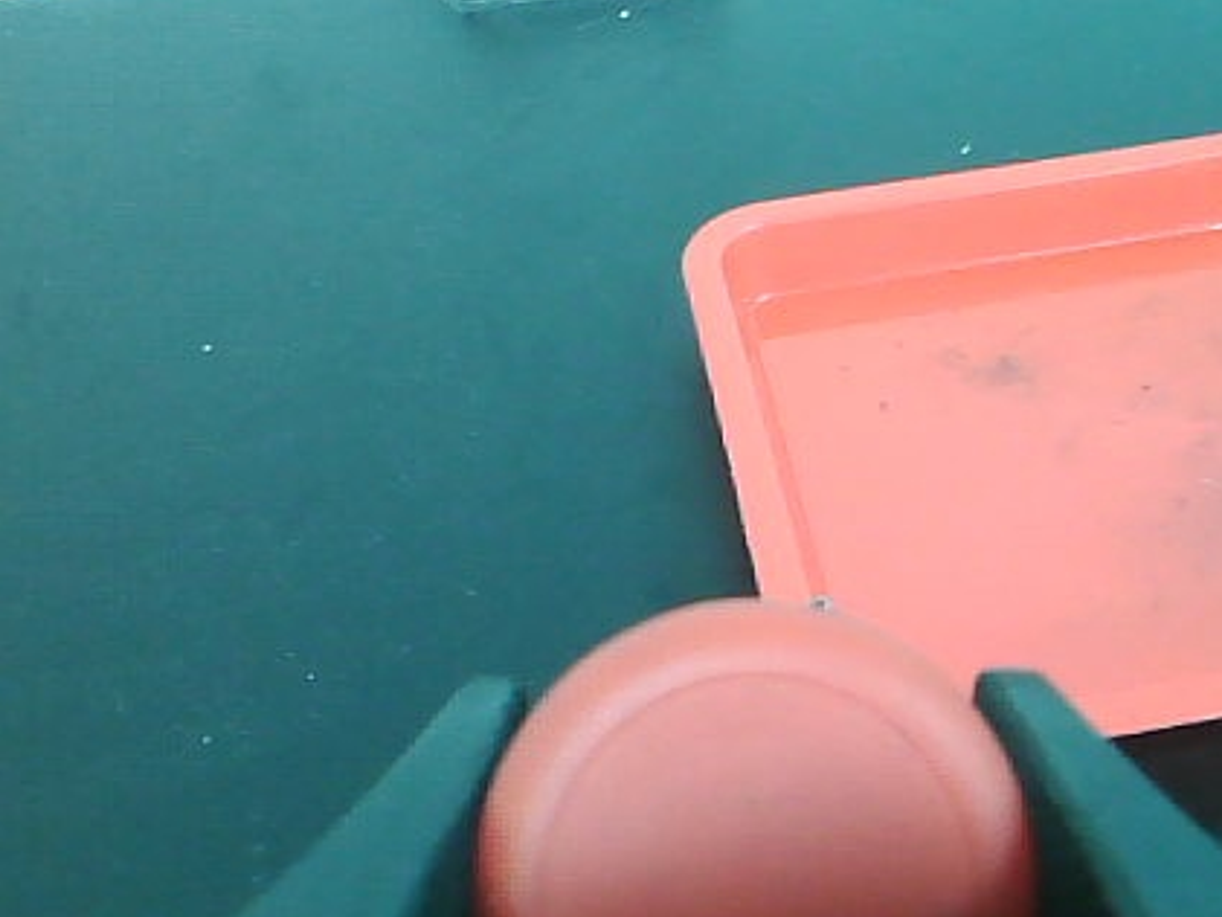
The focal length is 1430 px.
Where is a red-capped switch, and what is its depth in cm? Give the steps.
Pixel: (761, 912)
Edges: (477, 886), (1034, 886)
Span in the image = 1034 - 477 = 557 px
Physical span ~ 3.7 cm
Distance = focal length * physical span / span in the image = 1430 * 3.7 / 557 = 9.5 cm
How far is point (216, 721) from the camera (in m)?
0.43
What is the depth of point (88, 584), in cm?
47.2
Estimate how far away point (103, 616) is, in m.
0.46
